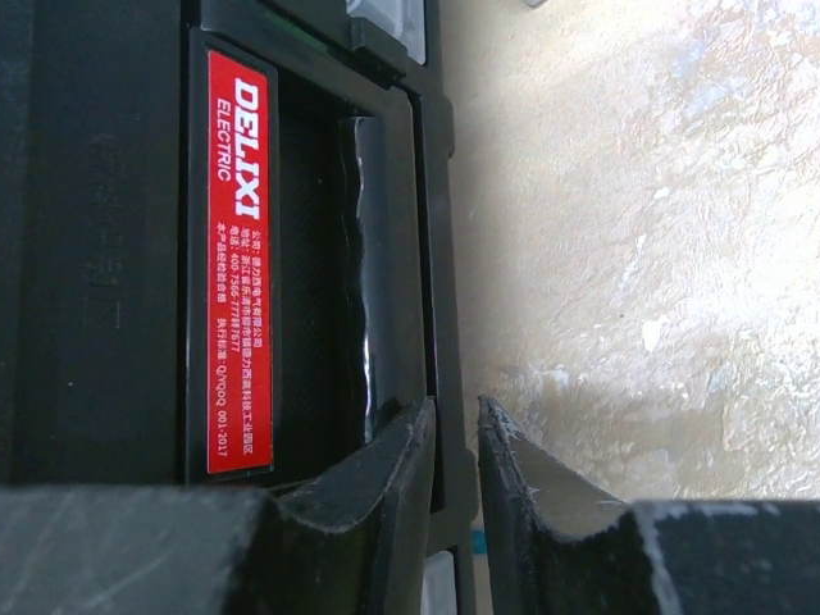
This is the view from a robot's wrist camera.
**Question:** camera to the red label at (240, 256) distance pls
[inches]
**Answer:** 4.2 inches, roughly.

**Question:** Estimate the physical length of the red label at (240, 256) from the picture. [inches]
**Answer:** 3.2 inches, roughly.

